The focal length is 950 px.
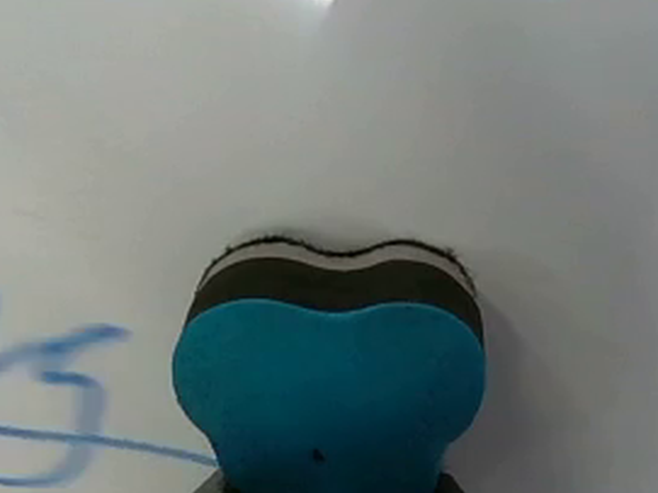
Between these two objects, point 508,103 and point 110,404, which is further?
point 110,404

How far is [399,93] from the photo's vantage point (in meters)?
0.131

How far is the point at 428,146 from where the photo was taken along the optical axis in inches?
5.27

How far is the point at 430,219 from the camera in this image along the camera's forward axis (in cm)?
13.8

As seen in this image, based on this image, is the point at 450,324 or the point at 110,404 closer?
the point at 450,324

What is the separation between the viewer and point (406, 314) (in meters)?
0.115

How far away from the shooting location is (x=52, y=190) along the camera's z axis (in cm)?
14.0

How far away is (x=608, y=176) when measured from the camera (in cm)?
13.5

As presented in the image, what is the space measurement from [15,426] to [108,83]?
6.2 cm

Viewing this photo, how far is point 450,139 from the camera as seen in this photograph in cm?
13.3

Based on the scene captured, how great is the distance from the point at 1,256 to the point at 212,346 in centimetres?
4.5

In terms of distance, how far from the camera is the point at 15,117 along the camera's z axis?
0.136 meters

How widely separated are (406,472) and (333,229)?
0.121ft

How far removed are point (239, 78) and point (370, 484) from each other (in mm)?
57

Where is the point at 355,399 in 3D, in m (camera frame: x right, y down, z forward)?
(0.003, 0.019, 0.119)

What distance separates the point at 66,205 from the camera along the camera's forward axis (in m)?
0.141

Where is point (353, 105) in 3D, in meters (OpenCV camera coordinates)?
(0.003, -0.018, 0.132)

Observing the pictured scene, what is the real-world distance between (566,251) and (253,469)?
2.20 inches

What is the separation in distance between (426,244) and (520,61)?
0.028m

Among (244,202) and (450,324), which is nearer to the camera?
(450,324)

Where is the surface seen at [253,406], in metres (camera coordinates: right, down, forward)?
(-0.010, 0.020, 0.120)
